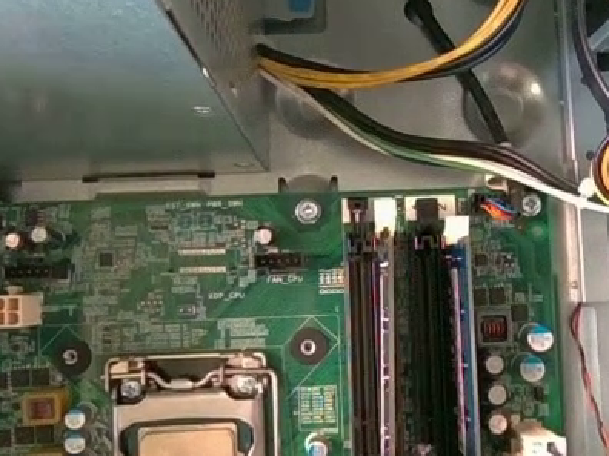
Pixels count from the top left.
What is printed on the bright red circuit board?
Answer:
The circuit board is green, not red, and its printed labels include FAN_CPU.
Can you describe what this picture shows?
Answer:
It shows the inside of a computer case, with a circuit board, memory slots, a processor socket, a metal box and several cables.
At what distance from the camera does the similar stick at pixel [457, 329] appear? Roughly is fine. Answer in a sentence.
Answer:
I'd estimate 18 centimeters.
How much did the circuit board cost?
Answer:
I can't tell its price from the photo.
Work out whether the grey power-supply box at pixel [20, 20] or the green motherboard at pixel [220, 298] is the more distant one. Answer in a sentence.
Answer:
The green motherboard is farther.
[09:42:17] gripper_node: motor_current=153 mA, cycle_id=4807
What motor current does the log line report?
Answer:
The log line reports a motor current of 153 mA.
